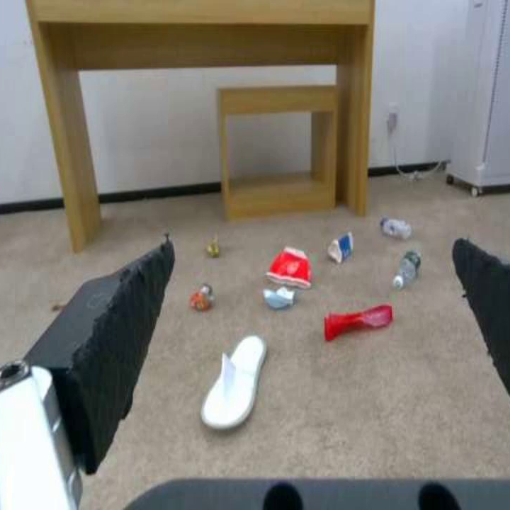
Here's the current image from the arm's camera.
What is the length of the white slipper @ x=229, y=402 at its widest or tallest, whichever is longer, in cm? Just the number.
23.9
How broad is the white slipper @ x=229, y=402, in cm? Just the number.
8.9
Give me the range from the camera to the white slipper @ x=229, y=402. In cm, please. Just the number.
72.0
